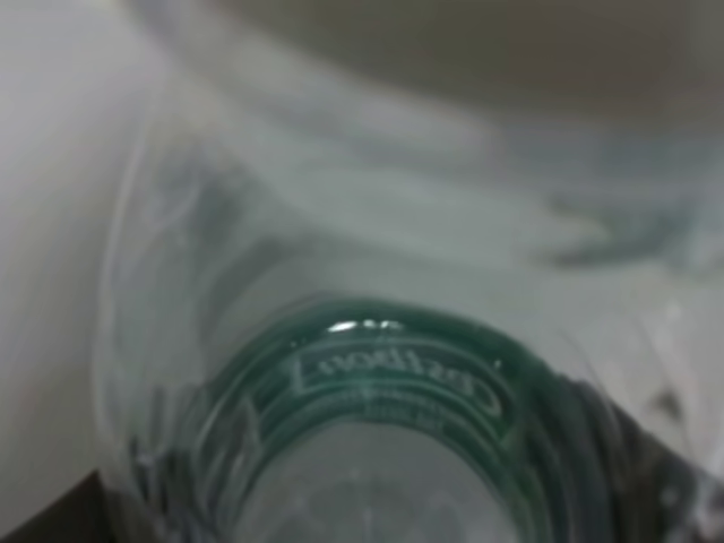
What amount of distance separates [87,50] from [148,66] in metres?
0.020

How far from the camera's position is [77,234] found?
0.200 metres

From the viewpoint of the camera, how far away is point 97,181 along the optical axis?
0.210 meters

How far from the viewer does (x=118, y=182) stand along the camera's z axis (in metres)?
0.212

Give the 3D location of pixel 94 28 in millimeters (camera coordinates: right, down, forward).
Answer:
(-93, -84, 239)

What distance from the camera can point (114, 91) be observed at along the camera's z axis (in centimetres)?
22.8

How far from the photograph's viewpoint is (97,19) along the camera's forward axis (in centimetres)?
24.1

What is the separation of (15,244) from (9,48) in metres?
0.075

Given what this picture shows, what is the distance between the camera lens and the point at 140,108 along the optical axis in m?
0.228

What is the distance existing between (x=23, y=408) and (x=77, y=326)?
25mm

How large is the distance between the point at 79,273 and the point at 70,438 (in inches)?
1.86

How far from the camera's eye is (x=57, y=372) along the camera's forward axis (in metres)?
0.179

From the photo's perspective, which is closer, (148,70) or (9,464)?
(9,464)

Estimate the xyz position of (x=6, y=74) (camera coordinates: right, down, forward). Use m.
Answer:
(-0.114, -0.063, 0.221)

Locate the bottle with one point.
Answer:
[373,375]

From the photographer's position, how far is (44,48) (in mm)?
230
